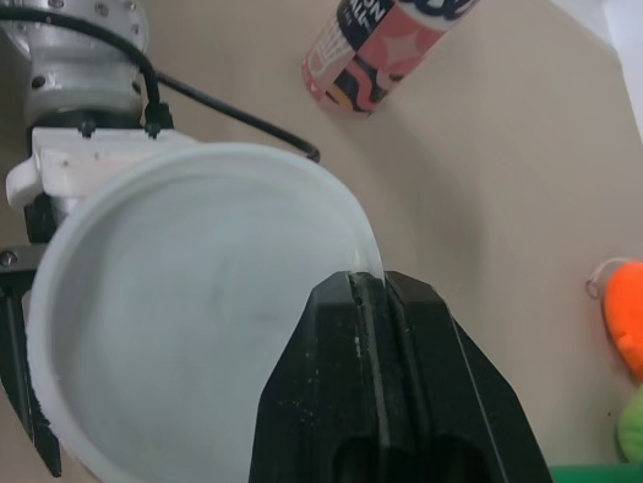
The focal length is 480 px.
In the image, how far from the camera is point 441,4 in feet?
0.87

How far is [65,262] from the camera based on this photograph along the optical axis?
0.08 metres

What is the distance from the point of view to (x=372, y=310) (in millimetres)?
78

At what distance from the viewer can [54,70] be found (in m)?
0.19

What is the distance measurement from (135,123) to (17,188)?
54 millimetres

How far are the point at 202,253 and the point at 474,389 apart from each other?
60 mm

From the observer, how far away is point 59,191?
14.5cm

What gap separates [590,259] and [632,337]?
0.270 ft

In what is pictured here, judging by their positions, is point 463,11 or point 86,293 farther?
point 463,11

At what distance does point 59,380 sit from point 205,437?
0.094 feet

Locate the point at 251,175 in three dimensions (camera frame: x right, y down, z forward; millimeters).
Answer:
(-14, -13, 96)

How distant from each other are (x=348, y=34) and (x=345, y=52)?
1.0cm

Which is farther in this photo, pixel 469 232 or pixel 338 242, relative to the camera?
pixel 469 232

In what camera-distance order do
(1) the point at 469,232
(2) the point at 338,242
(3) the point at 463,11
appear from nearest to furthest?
(2) the point at 338,242 < (3) the point at 463,11 < (1) the point at 469,232

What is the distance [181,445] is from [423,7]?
0.26 m

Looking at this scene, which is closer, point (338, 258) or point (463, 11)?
point (338, 258)

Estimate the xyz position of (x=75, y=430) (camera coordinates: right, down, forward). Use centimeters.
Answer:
(-4.0, 3.1, 7.9)

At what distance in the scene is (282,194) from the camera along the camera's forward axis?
100mm

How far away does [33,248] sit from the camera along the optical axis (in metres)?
0.18

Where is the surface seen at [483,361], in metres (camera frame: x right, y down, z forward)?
(0.023, 0.017, 0.068)

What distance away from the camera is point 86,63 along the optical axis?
197 mm

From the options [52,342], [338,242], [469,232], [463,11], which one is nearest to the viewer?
[52,342]

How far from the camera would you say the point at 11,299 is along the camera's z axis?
17.6 cm
